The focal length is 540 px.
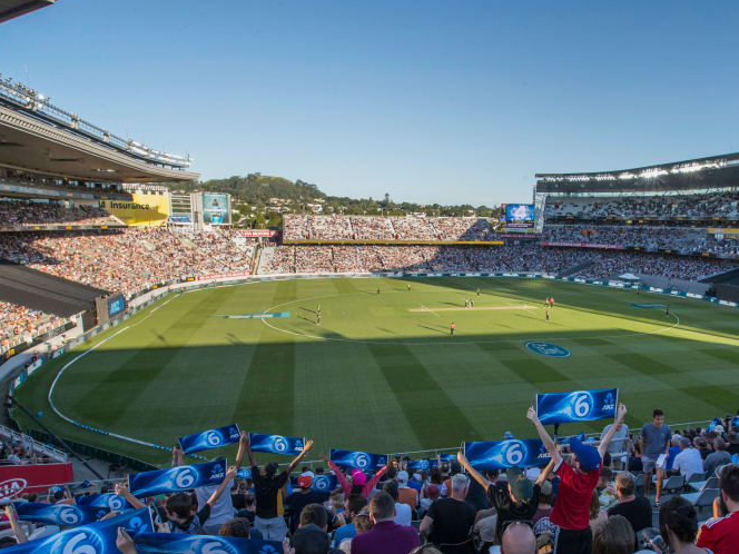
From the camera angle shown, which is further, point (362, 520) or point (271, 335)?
point (271, 335)

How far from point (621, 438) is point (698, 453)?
5900mm

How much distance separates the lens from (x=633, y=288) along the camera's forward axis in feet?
201

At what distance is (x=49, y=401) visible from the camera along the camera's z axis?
2560 centimetres

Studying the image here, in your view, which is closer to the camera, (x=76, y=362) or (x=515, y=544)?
(x=515, y=544)

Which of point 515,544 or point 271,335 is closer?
point 515,544

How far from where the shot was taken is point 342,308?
47.7 m

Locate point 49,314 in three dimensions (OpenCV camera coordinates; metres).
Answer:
(-19.31, 2.42, 36.57)

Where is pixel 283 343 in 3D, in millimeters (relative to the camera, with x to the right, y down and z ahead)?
(-5186, 4220, 34822)

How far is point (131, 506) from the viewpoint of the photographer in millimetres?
7505

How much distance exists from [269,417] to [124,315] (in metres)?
27.0

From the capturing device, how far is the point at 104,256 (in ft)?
192

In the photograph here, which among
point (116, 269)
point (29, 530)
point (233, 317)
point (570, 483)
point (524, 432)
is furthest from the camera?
point (116, 269)

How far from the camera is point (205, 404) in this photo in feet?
78.8

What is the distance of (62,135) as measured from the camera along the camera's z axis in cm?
3845

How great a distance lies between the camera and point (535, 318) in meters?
41.8

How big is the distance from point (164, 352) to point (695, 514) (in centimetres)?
3305

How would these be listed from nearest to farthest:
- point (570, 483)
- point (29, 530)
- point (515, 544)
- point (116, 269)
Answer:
1. point (515, 544)
2. point (570, 483)
3. point (29, 530)
4. point (116, 269)

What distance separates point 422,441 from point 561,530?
14.7 metres

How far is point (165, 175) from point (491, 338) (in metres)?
40.5

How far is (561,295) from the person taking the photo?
5565 cm

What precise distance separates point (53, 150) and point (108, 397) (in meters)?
25.4

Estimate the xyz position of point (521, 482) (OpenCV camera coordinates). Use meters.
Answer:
(1.43, 1.94, 4.82)
